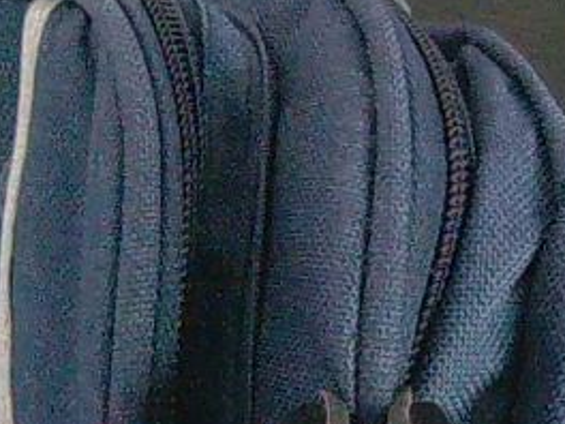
Query: 2 inches — is the bag at 208,234 closer than that to the camera? Reply YES or NO.
Result: NO.
Query: How far apart are the bag at 208,234 and point 168,322 in real space, point to point, in inches?
Result: Approx. 0.5 inches.
Query: Checking: how far is point 236,290 from my camera right now, in inches?
Result: Approx. 4.2 inches.
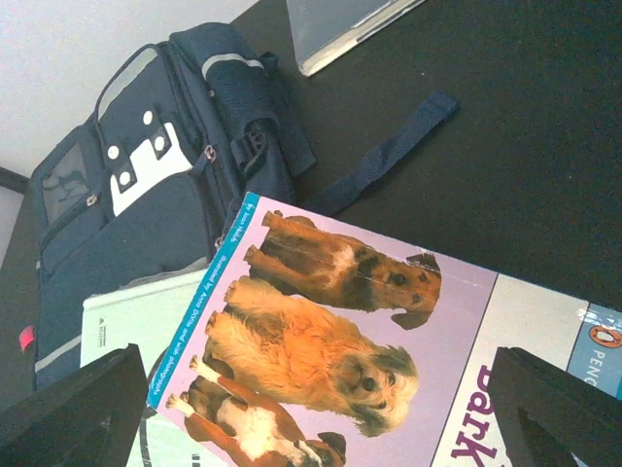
Query: 21 inches — is point 200,200 closer than that to the camera? Reply YES or NO.
Result: YES.
Query: How far apart are point 182,338 and the dog book at 340,321 in real space, point to point, in inches?
Result: Approx. 4.1 inches.
Query: Checking: how far is the dog book at 340,321 from my camera right now, in inches?
Result: Approx. 8.4 inches.
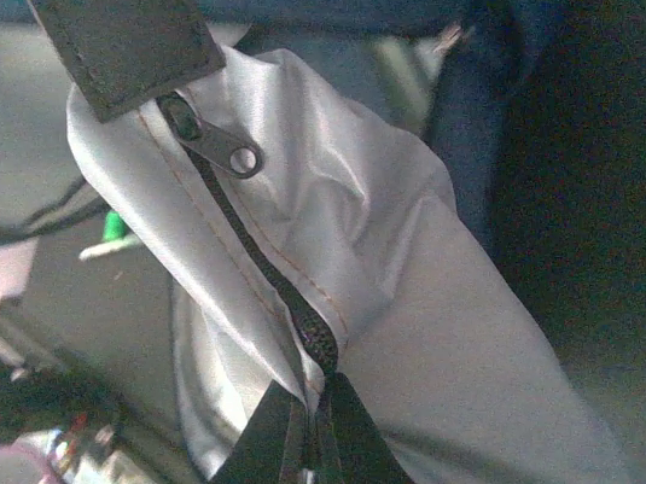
Query: 40 inches — is point 33,252 closer than that to the camera? Reply YES or NO.
Result: YES.
Query: How far apart are point 290,198 and point 300,73 in real space, point to point, in inches?
Result: Approx. 1.1 inches.
Query: Checking: how far is point 191,215 from my camera right now, in inches?
Result: Approx. 3.6 inches.
